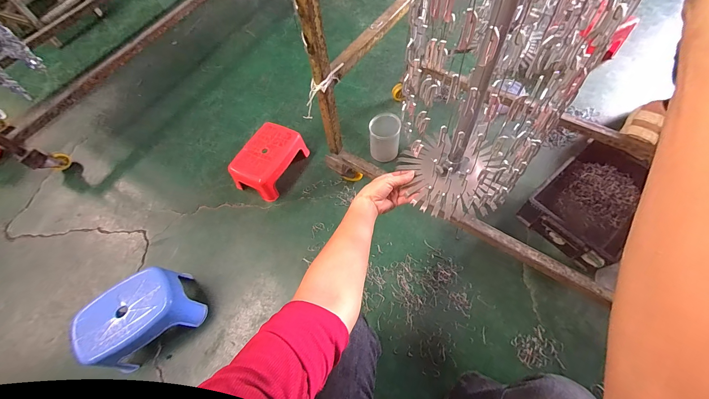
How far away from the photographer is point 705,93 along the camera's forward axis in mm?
145

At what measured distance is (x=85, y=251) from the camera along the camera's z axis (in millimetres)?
923

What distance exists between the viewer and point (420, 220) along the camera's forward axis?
937mm

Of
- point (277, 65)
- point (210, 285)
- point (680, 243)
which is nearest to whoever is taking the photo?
point (680, 243)

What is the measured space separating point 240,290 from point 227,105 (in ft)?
2.53

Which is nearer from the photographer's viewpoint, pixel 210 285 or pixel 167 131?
pixel 210 285

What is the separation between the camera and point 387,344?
767 millimetres

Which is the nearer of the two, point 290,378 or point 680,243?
point 680,243

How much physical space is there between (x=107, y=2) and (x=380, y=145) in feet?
5.48

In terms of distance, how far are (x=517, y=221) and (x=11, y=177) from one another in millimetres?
1845

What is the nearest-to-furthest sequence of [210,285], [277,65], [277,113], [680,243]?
[680,243], [210,285], [277,113], [277,65]

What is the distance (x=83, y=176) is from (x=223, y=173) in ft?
1.69

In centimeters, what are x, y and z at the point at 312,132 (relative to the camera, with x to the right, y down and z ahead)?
(-16.3, -25.6, 115.0)

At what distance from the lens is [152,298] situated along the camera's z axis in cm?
74.1

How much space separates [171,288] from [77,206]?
1.836 ft

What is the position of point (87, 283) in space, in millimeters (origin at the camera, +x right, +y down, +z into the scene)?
(-777, 243, 871)

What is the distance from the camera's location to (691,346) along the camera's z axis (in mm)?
156

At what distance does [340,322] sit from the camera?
1.100 feet

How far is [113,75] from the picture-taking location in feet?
3.86

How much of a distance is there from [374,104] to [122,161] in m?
0.97

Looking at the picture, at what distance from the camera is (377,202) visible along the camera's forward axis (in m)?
0.54

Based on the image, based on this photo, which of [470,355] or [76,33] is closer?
[470,355]

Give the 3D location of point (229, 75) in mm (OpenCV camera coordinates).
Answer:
(-565, -561, 1353)
